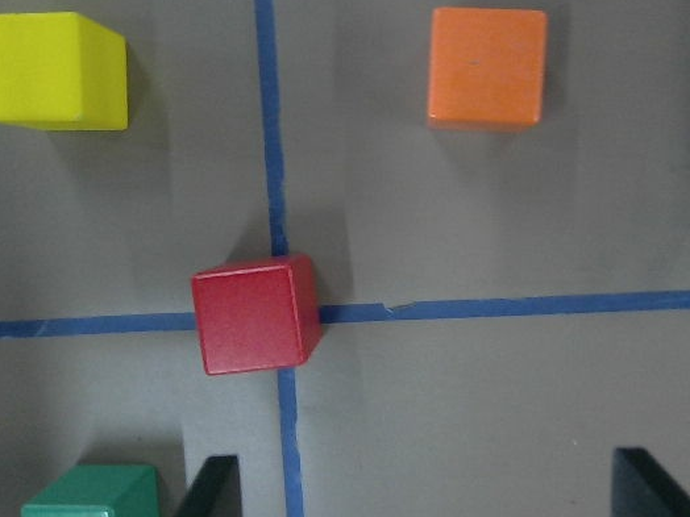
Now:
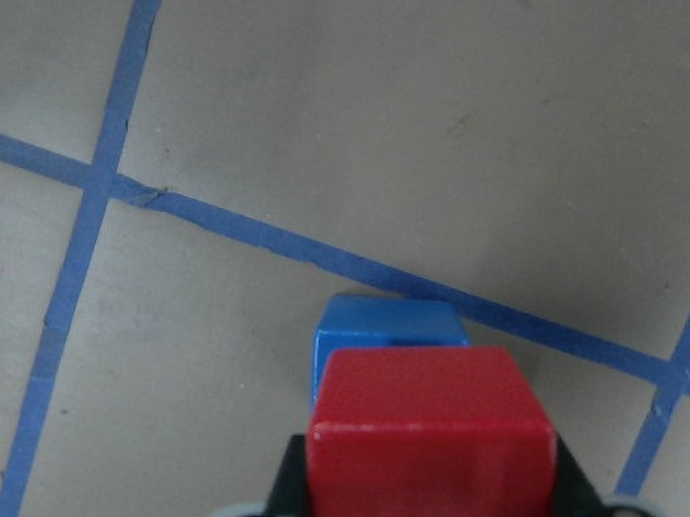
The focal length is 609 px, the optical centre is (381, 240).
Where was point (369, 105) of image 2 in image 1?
out of view
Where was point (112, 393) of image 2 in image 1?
out of view
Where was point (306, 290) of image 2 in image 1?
out of view
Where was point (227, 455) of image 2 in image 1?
out of view
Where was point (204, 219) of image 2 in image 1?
out of view
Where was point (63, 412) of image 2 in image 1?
out of view
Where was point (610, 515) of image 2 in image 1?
on the gripper
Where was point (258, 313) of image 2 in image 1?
out of view
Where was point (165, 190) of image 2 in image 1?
out of view
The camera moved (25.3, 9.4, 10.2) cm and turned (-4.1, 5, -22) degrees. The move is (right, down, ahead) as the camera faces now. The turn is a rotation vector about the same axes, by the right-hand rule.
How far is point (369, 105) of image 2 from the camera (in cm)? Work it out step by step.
In image 1: out of view, so can't triangulate
Depth by eye: about 23.0 cm
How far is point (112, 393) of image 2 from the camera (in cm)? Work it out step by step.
In image 1: out of view, so can't triangulate
Depth by eye: about 24.7 cm
